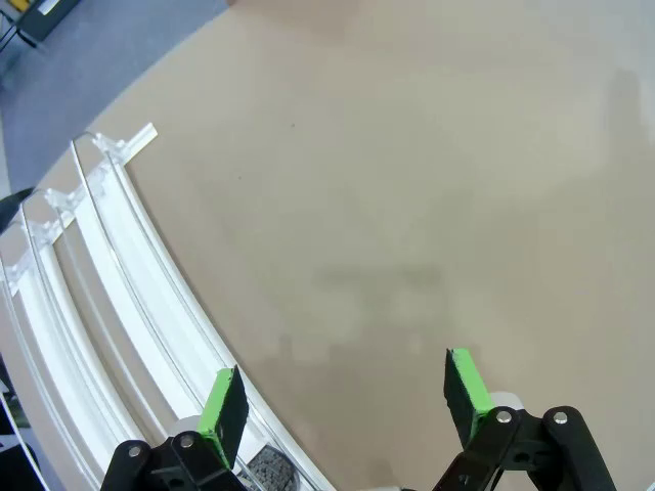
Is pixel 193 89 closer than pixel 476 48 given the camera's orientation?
No

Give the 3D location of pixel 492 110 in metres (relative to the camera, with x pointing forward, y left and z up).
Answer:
(0.245, -0.123, 0.105)

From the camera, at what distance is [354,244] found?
248mm

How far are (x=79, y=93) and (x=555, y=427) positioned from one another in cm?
191.7

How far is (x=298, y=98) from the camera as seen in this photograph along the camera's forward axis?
0.269 m

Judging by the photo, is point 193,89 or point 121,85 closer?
point 193,89

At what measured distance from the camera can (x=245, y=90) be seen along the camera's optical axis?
10.92 inches

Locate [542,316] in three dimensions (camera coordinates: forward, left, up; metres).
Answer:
(0.221, -0.146, -0.044)

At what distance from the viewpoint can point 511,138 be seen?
0.240 meters

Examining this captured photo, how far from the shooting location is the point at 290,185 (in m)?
0.260

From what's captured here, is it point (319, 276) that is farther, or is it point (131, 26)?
point (131, 26)

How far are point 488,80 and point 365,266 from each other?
17.4 centimetres

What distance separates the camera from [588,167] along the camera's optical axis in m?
0.228

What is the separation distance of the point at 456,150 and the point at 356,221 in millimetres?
88

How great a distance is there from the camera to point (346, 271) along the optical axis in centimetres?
24.6

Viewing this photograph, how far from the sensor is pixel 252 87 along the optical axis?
27.7 centimetres

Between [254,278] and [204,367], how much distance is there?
74 mm
